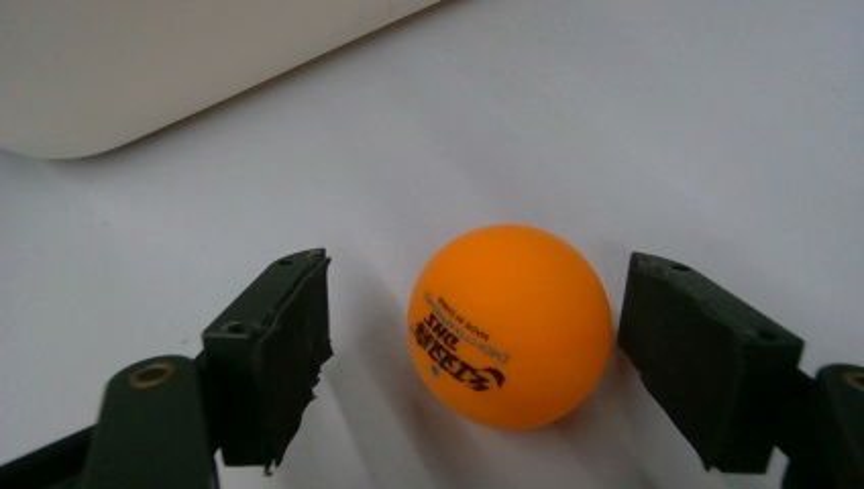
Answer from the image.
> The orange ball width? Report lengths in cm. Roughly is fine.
Around 4 cm
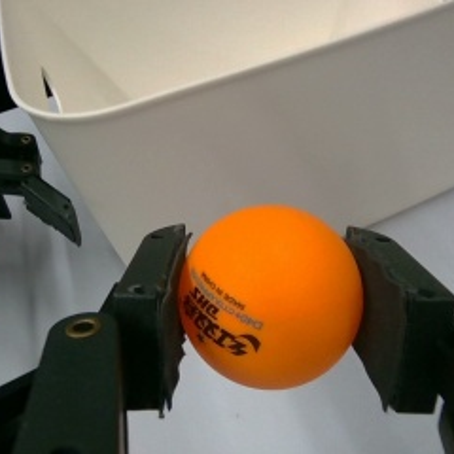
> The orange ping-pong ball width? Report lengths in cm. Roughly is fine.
Around 3 cm
